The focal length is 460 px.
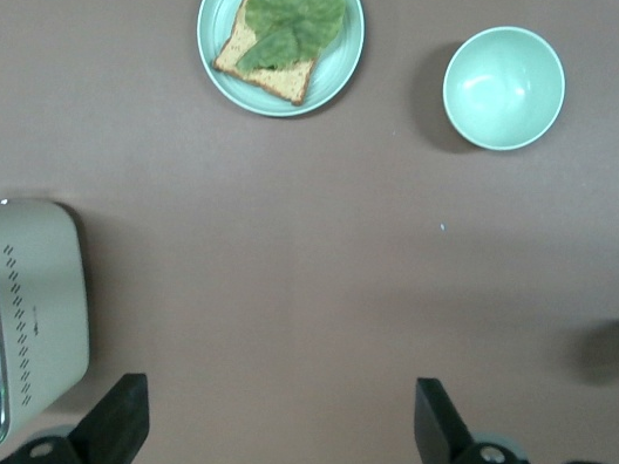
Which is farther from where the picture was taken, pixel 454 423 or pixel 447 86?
pixel 447 86

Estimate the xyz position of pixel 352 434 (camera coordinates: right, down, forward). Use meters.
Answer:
(0.058, 0.273, 0.611)

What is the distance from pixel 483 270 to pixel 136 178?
463 millimetres

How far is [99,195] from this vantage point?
23.31 inches

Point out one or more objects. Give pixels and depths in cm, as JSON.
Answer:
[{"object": "toaster", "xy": [9, 320], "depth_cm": 45.0}]

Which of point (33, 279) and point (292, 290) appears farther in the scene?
point (292, 290)

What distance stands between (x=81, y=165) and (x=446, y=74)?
0.467 m

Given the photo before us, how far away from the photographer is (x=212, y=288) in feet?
1.964

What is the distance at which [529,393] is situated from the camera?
59.5cm

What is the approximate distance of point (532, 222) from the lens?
0.572 m

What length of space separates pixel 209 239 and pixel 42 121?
0.264 meters

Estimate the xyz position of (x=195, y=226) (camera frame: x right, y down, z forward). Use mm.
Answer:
(-149, -7, 591)

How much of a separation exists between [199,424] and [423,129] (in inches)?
19.36

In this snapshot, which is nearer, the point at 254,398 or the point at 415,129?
the point at 415,129

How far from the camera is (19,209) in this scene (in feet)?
1.676

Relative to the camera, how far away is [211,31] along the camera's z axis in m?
0.551

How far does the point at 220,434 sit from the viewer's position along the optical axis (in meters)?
0.619

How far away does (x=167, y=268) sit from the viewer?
23.57 inches
